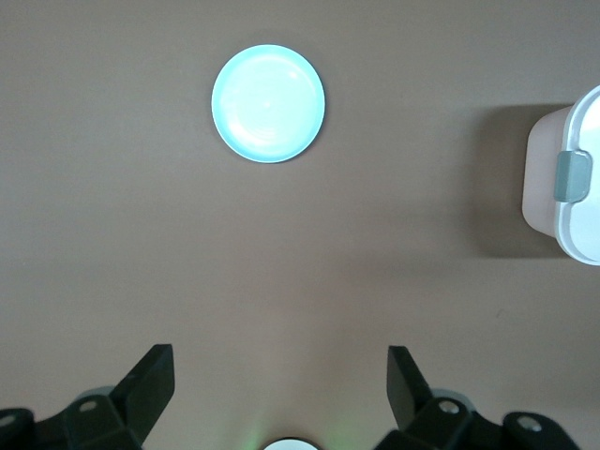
The range from the camera to the spot at pixel (370, 368) is 679 millimeters.
The image puts the bare light blue plate at (267, 90) at a depth of 598 millimeters.
In camera coordinates, the spot at pixel (458, 246) has a depth of 633 millimeters.
Judging by eye, the spot at pixel (356, 165) is 617 millimeters from the camera.
Looking through the camera, the spot at pixel (324, 209) is about 632 millimeters away.
In this image, the depth of the spot at pixel (223, 233) is roughly 646 millimeters.
The distance from the camera to the spot at pixel (21, 29) is 600 millimeters.
Taking depth into account, the bare light blue plate at (267, 90) and the spot at pixel (370, 368) are 531 millimeters apart.
